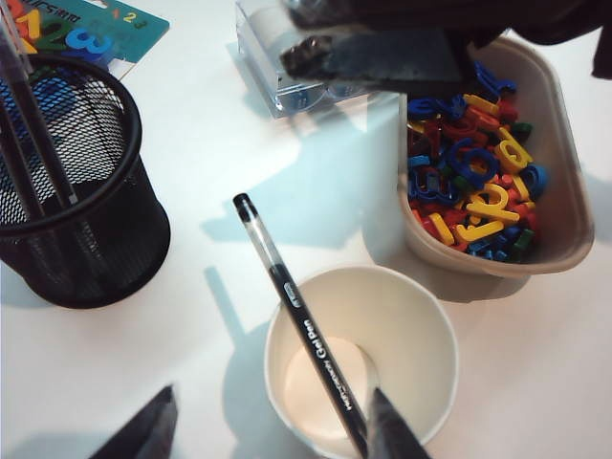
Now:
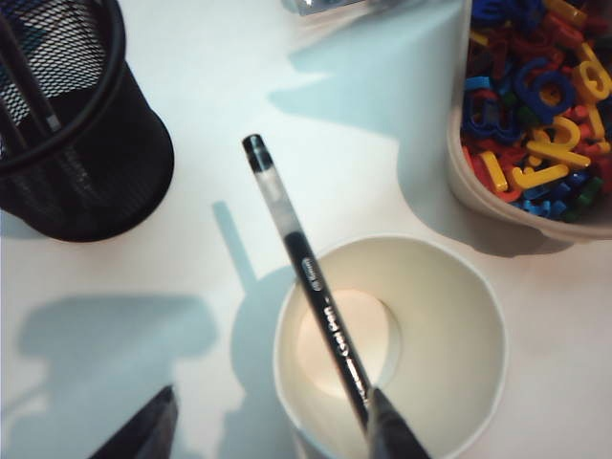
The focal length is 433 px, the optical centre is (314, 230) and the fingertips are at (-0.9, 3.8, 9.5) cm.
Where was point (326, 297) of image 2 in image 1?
[305, 313]
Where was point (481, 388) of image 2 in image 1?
[441, 389]
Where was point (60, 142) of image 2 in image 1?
[79, 211]
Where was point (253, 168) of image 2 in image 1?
[242, 219]
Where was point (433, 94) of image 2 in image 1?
[386, 173]
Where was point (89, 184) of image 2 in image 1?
[99, 253]
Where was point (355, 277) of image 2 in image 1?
[332, 320]
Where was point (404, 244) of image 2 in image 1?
[368, 274]
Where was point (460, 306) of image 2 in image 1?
[419, 326]
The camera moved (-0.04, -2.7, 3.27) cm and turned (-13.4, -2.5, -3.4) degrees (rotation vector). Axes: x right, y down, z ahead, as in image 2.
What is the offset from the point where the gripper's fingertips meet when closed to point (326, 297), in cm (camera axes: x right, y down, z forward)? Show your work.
In image 1: (305, 313)
Lens distortion: small
With the camera's turn undone = (305, 313) rotated by (13.4, 2.5, 3.4) degrees = (322, 211)
Parallax in y = 211 − 297 = -86 px
Pixels from centre = 211 − 230 = -19 px
Depth = (focal length × move down − pixels from centre × move ahead) / parallax = (433 × (-2.7) − (-19) × 3.27) / (-86) = (-1169.1 − (-62.13)) / (-86) = -1106.97 / (-86) = 12.9 cm
Right of the camera = (x − centre x) × depth / focal length = (326 − 314) × 12.9 / 433 = 0.4 cm
Down from the camera = (y − centre y) × depth / focal length = (297 − 230) × 12.9 / 433 = 2.0 cm
Offset = (right, down, depth) − fingertips = (0.4, 2.0, 12.9) − (-0.9, 3.8, 9.5) = (1.3, -1.8, 3.4) cm
Is that point where the fingertips would close? no
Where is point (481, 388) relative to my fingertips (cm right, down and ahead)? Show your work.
In image 1: (441, 389)
Lens distortion: small
With the camera's turn undone = (441, 389) rotated by (13.4, 2.5, 3.4) degrees = (448, 290)
Parallax in y = 290 − 388 = -98 px
Pixels from centre = 290 − 230 = 60 px
Depth = (focal length × move down − pixels from centre × move ahead) / parallax = (433 × (-2.7) − 60 × 3.27) / (-98) = (-1169.1 − 196.2) / (-98) = -1365.3 / (-98) = 13.9 cm
Right of the camera = (x − centre x) × depth / focal length = (481 − 314) × 13.9 / 433 = 5.4 cm
Down from the camera = (y − centre y) × depth / focal length = (388 − 230) × 13.9 / 433 = 5.1 cm
Offset = (right, down, depth) − fingertips = (5.4, 5.1, 13.9) − (-0.9, 3.8, 9.5) = (6.3, 1.3, 4.4) cm
Is that point where the fingertips would close? no
